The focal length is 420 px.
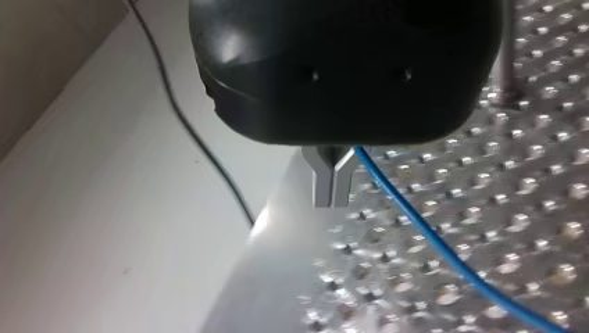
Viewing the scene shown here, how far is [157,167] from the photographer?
145.4 centimetres

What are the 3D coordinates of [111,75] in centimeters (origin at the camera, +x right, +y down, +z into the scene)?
(-90.6, -50.3, 204.8)

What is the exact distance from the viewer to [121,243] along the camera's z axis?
4.284 feet

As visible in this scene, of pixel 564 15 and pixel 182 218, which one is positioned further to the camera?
pixel 182 218

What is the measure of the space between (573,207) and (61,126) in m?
2.133

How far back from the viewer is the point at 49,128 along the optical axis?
6.482 ft

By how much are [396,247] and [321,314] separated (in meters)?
0.048

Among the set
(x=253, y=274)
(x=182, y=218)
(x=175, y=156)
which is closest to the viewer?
(x=253, y=274)

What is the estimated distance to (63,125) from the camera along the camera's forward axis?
1.932 m

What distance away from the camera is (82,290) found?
1250mm

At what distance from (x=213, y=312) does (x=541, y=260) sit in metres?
0.159

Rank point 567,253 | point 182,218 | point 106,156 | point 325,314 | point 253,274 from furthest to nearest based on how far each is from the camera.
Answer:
point 106,156, point 182,218, point 253,274, point 325,314, point 567,253

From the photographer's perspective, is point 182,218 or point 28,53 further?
point 28,53

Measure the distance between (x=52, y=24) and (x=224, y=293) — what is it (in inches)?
96.19

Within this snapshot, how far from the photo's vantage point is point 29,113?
208.6 centimetres

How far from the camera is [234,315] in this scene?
219 millimetres

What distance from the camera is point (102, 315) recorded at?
3.837ft

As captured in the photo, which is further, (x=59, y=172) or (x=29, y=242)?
(x=59, y=172)

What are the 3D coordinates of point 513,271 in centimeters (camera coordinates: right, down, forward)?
(9.0, 3.9, 17.9)

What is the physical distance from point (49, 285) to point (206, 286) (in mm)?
592

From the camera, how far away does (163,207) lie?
1321mm

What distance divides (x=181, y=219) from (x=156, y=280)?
0.622 ft

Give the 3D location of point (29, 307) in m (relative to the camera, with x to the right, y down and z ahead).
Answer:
(-0.820, 0.390, 1.286)
